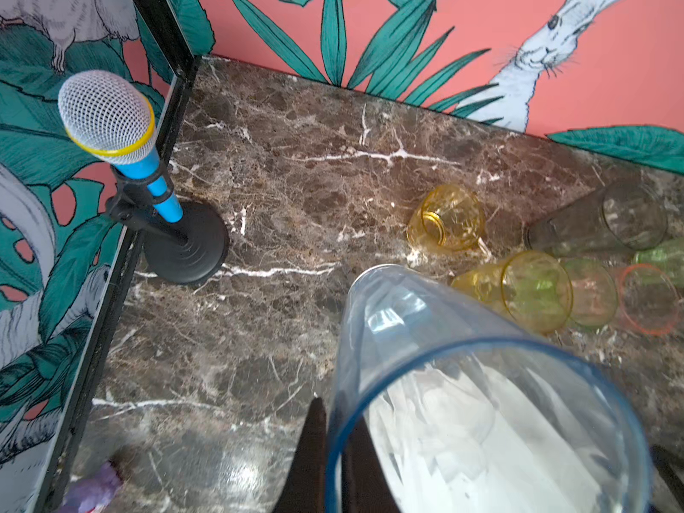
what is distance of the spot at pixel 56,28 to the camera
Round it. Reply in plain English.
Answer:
Measured from the camera, the spot at pixel 56,28 is 11in away.
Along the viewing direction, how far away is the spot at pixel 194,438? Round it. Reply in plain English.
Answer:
The estimated depth of the spot at pixel 194,438 from the camera is 15in.
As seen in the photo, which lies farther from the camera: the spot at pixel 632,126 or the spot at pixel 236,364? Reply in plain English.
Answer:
When the spot at pixel 632,126 and the spot at pixel 236,364 are compared by camera distance, the farther is the spot at pixel 632,126.
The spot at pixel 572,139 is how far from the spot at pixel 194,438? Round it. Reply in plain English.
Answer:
The spot at pixel 194,438 and the spot at pixel 572,139 sit about 30in from each other.
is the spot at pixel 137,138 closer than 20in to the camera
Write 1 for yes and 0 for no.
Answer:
1
